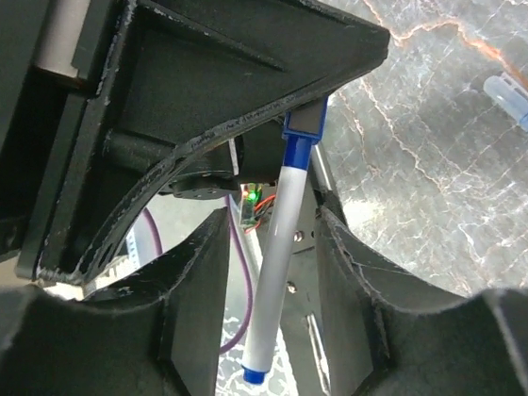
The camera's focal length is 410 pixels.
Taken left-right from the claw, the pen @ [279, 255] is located 0.3 cm to the right.
